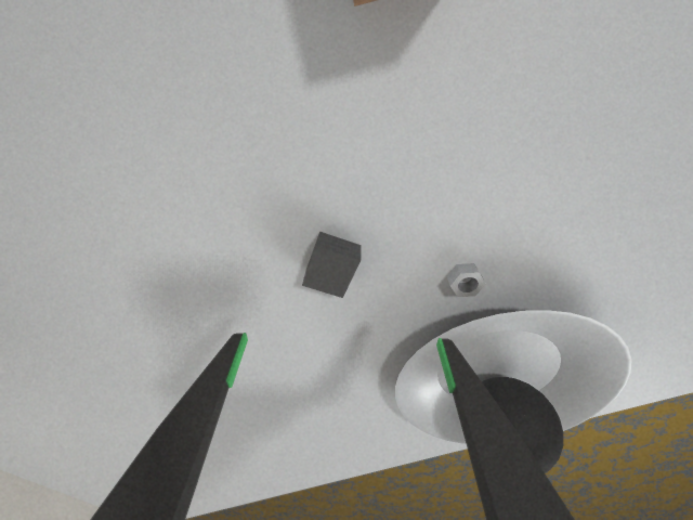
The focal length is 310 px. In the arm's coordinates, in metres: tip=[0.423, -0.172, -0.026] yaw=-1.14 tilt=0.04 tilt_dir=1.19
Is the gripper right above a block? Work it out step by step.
Block: pixel (331, 264)
Spot straight below the gripper: (346, 275)
Error right in the picture ≈ -0.009 m
Error up in the picture ≈ 0.007 m
Picture right, in the arm's axes = (cos(yaw), sin(yaw)) = (cos(-1.14), sin(-1.14)) = (0.418, -0.909)
Picture up, in the arm's axes = (-sin(yaw), cos(yaw)) = (0.909, 0.418)
Move = error right × picture right + error up × picture up = -0.009 × (0.418, -0.909) + 0.007 × (0.909, 0.418) = (0.003, 0.011) m
Target = tip + move = (0.423, -0.172) + (0.003, 0.011) = (0.426, -0.161) m
Distance to move = √(0.003² + 0.011²) = 0.011 m
Lined up (within 0.02 m)? 0.011 < 0.02, so yes
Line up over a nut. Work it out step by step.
Nut: pixel (467, 286)
Spot straight below the gripper: (346, 275)
Error right in the picture ≈ 0.080 m
Error up in the picture ≈ -0.015 m
Picture right, in the arm's axes = (cos(yaw), sin(yaw)) = (cos(-1.14), sin(-1.14)) = (0.418, -0.909)
Picture up, in the arm's axes = (-sin(yaw), cos(yaw)) = (0.909, 0.418)
Move = error right × picture right + error up × picture up = 0.080 × (0.418, -0.909) + (-0.015) × (0.909, 0.418) = (0.020, -0.079) m
Target = tip + move = (0.423, -0.172) + (0.020, -0.079) = (0.443, -0.251) m
Distance to move = √(0.020² + (-0.079)²) = 0.081 m
Already lined up (within 0.02 m)? 0.081 ≥ 0.02, so no
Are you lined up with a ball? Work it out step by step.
Ball: pixel (530, 417)
Spot straight below the gripper: (346, 275)
Error right in the picture ≈ 0.125 m
Error up in the picture ≈ -0.086 m
Picture right, in the arm's axes = (cos(yaw), sin(yaw)) = (cos(-1.14), sin(-1.14)) = (0.418, -0.909)
Picture up, in the arm's axes = (-sin(yaw), cos(yaw)) = (0.909, 0.418)
Move = error right × picture right + error up × picture up = 0.125 × (0.418, -0.909) + (-0.086) × (0.909, 0.418) = (-0.026, -0.150) m
Target = tip + move = (0.423, -0.172) + (-0.026, -0.150) = (0.397, -0.322) m
Distance to move = √((-0.026)² + (-0.150)²) = 0.152 m
Lined up (within 0.02 m)? 0.152 ≥ 0.02, so no
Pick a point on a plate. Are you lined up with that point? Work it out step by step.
Plate: pixel (524, 352)
Spot straight below the gripper: (346, 275)
Error right in the picture ≈ 0.139 m
Error up in the picture ≈ -0.077 m
Picture right, in the arm's axes = (cos(yaw), sin(yaw)) = (cos(-1.14), sin(-1.14)) = (0.418, -0.909)
Picture up, in the arm's axes = (-sin(yaw), cos(yaw)) = (0.909, 0.418)
Move = error right × picture right + error up × picture up = 0.139 × (0.418, -0.909) + (-0.077) × (0.909, 0.418) = (-0.012, -0.159) m
Target = tip + move = (0.423, -0.172) + (-0.012, -0.159) = (0.411, -0.331) m
Distance to move = √((-0.012)² + (-0.159)²) = 0.159 m
Lined up (within 0.02 m)? 0.159 ≥ 0.02, so no
